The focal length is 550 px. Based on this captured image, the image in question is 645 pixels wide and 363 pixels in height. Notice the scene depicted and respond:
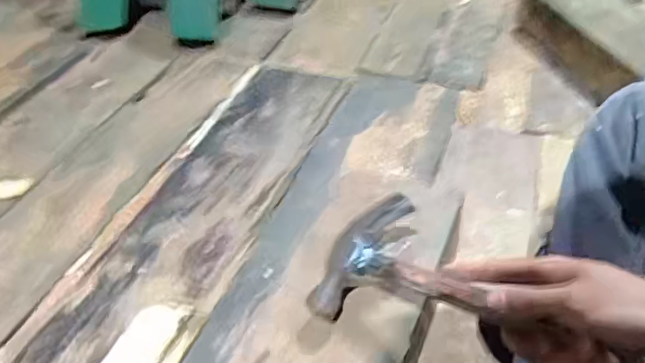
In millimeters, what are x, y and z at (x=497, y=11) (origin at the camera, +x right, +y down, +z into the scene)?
(370, -360, 1127)

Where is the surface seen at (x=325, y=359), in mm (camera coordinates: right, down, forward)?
(3, 156, 493)

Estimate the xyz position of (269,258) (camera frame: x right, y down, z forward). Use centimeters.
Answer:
(-6.5, 9.4, 68.2)

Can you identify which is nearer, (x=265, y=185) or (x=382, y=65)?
(x=265, y=185)

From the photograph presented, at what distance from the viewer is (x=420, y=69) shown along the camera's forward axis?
3.405 feet

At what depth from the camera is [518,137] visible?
84.2cm

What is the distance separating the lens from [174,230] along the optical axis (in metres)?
0.73

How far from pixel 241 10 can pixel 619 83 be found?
30.10 inches

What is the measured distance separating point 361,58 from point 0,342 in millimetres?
708

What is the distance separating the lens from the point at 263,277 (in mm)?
672

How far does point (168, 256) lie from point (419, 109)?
1.522 ft

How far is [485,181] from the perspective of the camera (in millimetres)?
766

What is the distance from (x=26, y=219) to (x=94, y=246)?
14.1 cm

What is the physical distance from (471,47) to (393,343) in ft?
2.38

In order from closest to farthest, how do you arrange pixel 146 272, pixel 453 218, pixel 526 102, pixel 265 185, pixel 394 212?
pixel 394 212, pixel 453 218, pixel 146 272, pixel 265 185, pixel 526 102

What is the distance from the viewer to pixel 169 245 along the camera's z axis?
2.333 ft

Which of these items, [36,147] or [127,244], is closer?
[127,244]

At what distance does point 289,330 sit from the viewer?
0.51 metres

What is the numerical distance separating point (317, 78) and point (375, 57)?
4.80 inches

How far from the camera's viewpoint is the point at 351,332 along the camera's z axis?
50.9 centimetres

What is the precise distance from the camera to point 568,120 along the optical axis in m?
0.86

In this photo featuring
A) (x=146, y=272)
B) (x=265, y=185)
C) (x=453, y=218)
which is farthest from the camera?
(x=265, y=185)

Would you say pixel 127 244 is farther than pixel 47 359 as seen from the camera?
Yes
